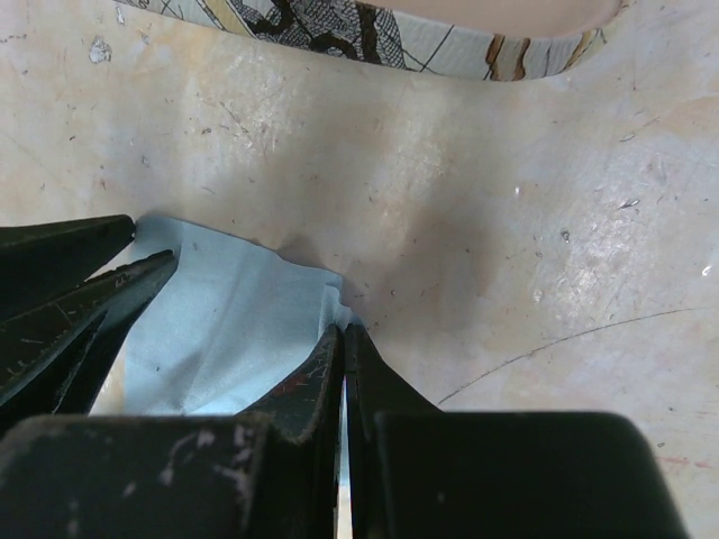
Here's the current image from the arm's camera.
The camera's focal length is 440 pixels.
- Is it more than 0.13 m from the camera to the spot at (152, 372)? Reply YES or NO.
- YES.
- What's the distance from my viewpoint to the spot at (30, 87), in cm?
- 16.2 cm.
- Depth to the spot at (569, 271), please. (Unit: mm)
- 126 mm.
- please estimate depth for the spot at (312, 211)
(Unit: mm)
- 144 mm.
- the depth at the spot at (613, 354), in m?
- 0.129 m.
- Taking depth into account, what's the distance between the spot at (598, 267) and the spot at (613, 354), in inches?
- 1.1 in.
